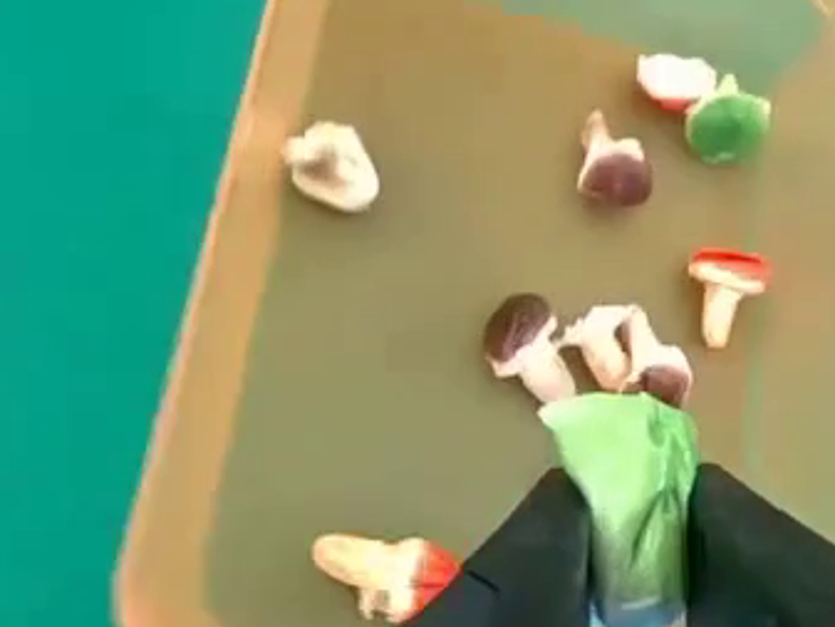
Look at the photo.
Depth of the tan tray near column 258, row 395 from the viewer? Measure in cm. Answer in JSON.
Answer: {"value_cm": 23.6}
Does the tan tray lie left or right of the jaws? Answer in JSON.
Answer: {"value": "left"}
